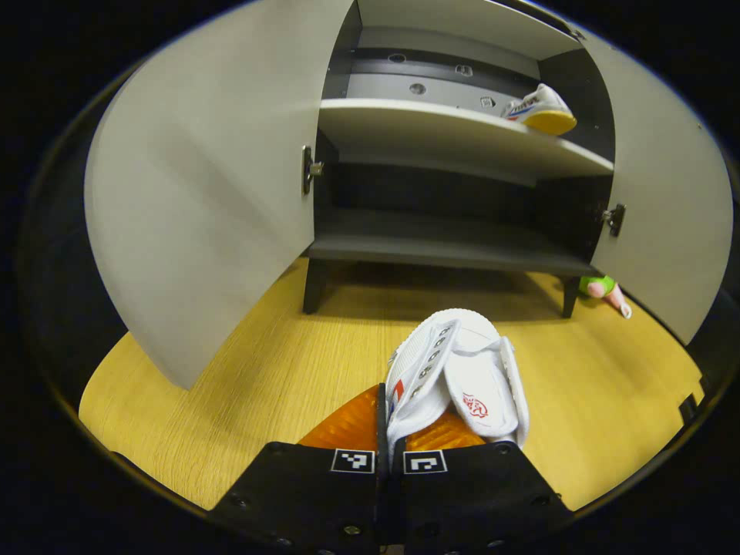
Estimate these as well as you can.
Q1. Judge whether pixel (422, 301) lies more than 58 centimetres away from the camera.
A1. nope

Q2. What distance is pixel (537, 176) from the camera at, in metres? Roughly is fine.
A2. roughly 0.38 metres

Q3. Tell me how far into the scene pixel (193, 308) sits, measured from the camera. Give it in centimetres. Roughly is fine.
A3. roughly 11 centimetres

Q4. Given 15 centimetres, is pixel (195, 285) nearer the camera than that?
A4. yep

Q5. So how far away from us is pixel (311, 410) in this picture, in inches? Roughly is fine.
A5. roughly 8 inches

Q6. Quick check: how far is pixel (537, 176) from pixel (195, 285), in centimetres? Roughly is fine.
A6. roughly 57 centimetres

